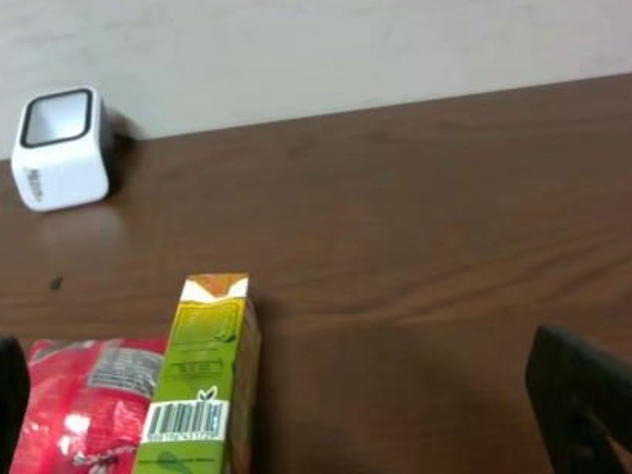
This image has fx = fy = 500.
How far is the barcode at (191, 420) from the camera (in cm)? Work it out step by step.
Real span ≈ 3.4 cm
Edges: (148, 420), (225, 420)
Span in the image = 225 - 148 = 77 px
Distance = focal length × real span / span in the image = 500 × 3.4 / 77 = 22.1 cm
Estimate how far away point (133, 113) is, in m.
0.615
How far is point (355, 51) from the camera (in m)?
0.574
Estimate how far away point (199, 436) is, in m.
0.207
